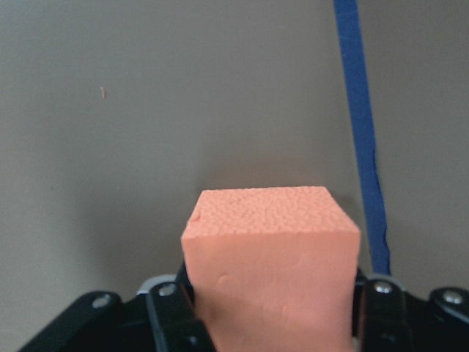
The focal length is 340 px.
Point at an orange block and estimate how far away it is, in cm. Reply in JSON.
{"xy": [271, 253], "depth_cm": 11.2}
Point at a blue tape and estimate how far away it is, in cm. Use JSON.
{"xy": [347, 18], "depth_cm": 15.2}
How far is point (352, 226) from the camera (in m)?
0.113
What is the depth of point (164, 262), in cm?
18.1
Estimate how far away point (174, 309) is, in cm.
9.9
